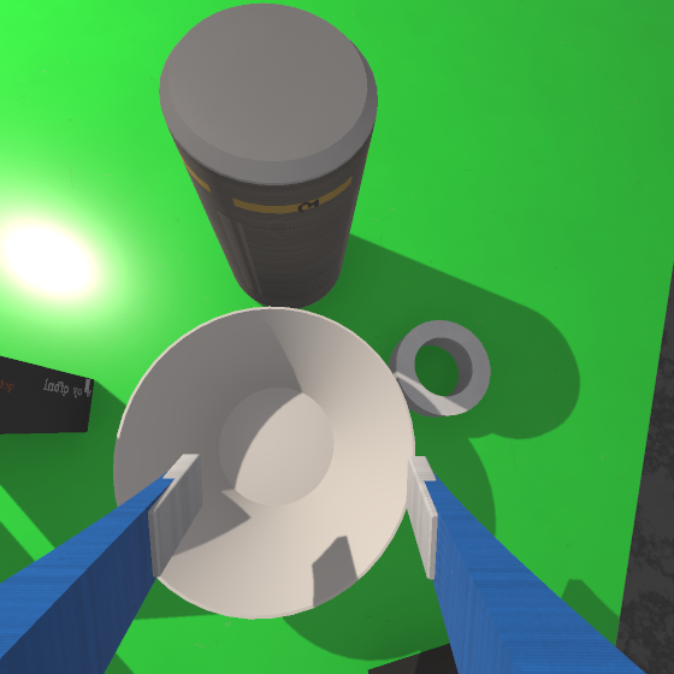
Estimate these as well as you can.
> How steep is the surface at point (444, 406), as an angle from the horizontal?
~0°
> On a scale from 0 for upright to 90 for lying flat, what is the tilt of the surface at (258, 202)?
~0°
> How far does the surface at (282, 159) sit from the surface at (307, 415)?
~13.1cm
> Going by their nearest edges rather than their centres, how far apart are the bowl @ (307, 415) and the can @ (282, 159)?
~1.4cm
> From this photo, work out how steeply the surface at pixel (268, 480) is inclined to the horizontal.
~0°
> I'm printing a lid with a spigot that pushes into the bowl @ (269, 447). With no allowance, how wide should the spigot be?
~11.8cm
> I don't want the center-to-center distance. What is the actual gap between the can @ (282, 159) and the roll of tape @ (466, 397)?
~5.0cm
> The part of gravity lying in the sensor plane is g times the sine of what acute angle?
~15°
